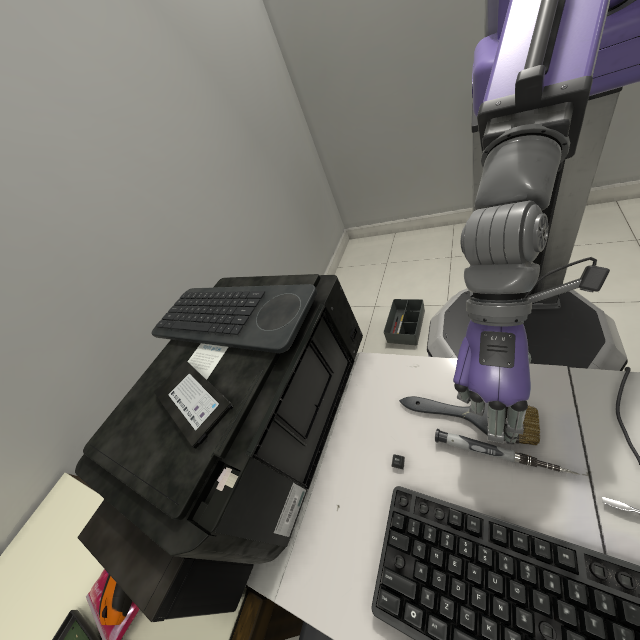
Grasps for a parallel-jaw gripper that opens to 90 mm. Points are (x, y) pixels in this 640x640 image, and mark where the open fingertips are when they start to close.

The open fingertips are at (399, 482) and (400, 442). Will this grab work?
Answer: Yes

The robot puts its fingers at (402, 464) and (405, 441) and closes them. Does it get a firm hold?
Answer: No

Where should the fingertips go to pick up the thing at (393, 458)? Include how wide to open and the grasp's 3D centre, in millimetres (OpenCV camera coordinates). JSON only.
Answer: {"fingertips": [[397, 440], [399, 484]], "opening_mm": 62, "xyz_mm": [118, 213, 418]}

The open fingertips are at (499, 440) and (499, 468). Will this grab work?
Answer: Yes

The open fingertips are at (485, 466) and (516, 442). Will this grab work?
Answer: No

